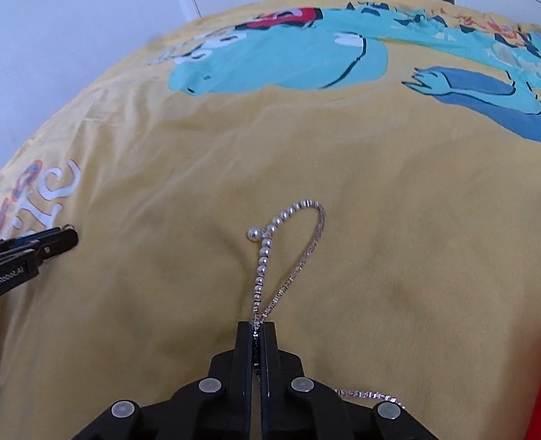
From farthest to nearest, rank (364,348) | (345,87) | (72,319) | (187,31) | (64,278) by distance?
(187,31), (345,87), (64,278), (72,319), (364,348)

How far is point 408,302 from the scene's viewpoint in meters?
0.116

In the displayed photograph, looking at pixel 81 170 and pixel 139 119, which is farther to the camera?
pixel 139 119

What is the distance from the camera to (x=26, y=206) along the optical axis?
9.95 inches

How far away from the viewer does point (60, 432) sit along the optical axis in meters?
0.095

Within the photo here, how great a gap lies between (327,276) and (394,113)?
15.1 cm

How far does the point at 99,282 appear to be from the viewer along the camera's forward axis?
16.1cm

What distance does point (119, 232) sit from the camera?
7.29 inches

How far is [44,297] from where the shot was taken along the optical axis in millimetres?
163

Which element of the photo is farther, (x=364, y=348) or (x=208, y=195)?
(x=208, y=195)

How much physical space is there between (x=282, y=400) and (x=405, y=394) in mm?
64

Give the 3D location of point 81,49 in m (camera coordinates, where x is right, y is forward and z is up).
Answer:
(-1.042, 1.104, 1.036)

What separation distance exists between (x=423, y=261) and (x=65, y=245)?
0.841 ft

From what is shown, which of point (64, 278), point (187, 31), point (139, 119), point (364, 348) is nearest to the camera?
point (364, 348)

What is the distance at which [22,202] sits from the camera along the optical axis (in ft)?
0.863

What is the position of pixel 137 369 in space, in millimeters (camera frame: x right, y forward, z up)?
(-71, 120, -78)

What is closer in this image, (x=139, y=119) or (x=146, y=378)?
(x=146, y=378)

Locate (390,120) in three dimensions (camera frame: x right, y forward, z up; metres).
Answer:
(0.094, 0.195, 0.080)

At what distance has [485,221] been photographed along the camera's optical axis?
0.128m

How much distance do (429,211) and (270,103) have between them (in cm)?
16.4

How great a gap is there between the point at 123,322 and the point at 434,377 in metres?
0.168

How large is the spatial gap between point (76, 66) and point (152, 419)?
177.0 centimetres

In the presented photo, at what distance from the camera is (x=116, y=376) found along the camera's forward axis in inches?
4.68
